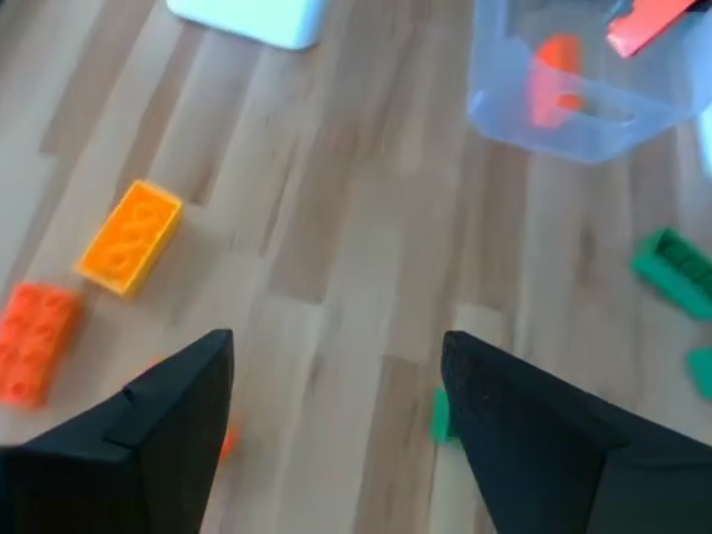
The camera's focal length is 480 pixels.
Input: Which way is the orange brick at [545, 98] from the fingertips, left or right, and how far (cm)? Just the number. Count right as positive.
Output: 15.2
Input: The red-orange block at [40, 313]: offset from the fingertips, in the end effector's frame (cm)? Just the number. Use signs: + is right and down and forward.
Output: (-15.3, 5.5, 13.9)
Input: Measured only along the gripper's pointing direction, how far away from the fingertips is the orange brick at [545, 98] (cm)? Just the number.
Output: 24.5
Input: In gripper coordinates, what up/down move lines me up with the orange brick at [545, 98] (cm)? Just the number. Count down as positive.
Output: -5.5
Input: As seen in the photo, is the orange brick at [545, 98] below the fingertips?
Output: No.
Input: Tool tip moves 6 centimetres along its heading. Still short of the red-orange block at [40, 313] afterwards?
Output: Yes.
